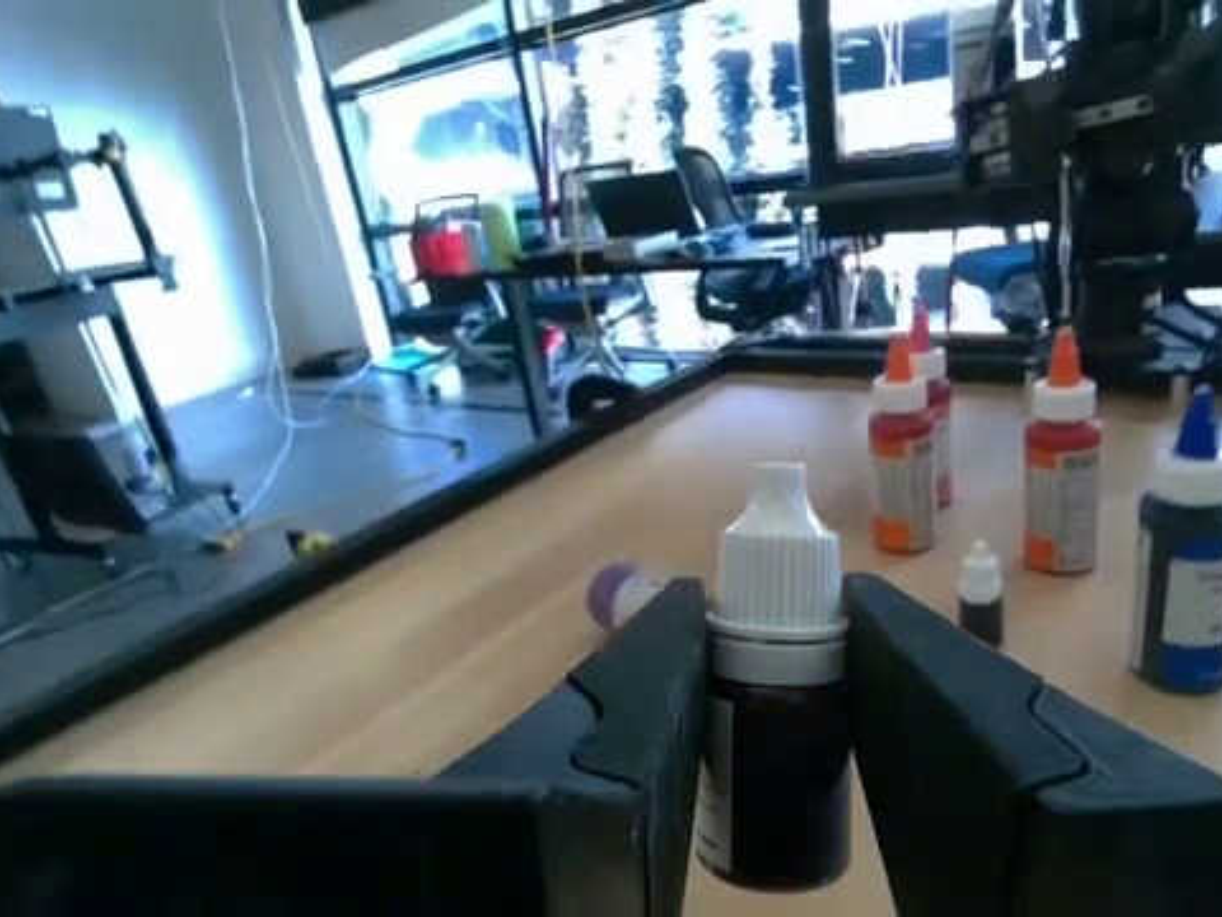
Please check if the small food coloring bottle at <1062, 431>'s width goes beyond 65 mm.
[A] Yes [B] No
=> B
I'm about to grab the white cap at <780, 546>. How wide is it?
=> 1.4 cm
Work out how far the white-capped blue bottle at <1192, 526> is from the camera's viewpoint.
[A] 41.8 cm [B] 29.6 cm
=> B
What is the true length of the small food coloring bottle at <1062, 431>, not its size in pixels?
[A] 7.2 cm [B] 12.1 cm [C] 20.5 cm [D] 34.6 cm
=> B
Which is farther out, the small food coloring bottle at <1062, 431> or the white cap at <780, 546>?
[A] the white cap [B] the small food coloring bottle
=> B
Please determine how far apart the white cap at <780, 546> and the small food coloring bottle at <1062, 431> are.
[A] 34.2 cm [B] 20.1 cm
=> A
